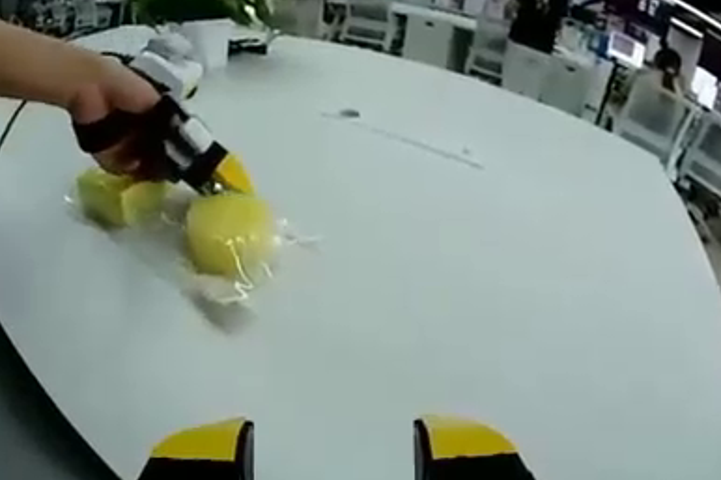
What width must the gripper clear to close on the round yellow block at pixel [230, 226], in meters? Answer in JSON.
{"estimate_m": 0.076}
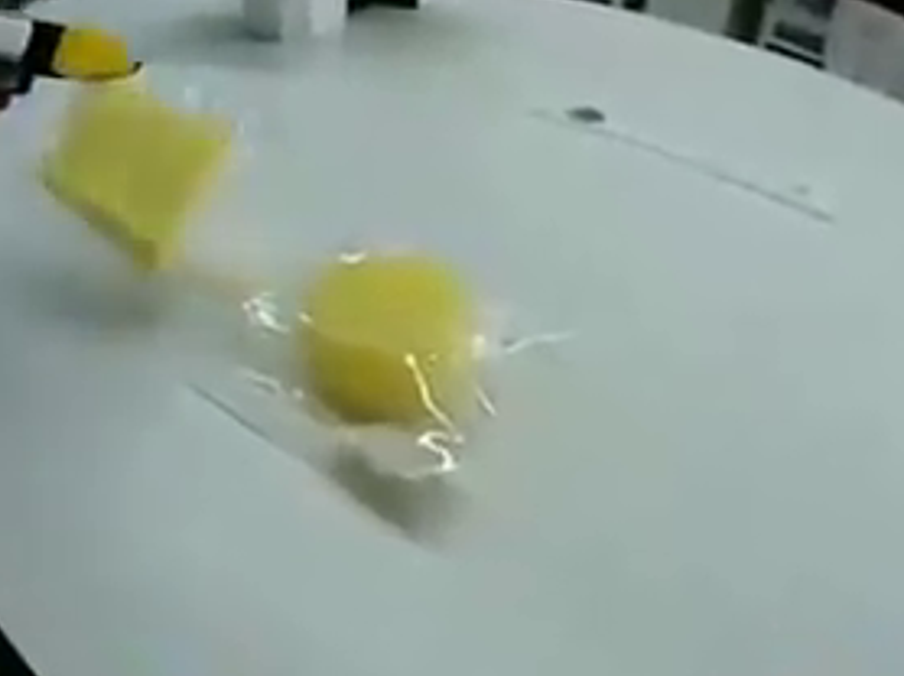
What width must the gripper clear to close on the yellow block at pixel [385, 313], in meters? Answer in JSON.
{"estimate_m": 0.075}
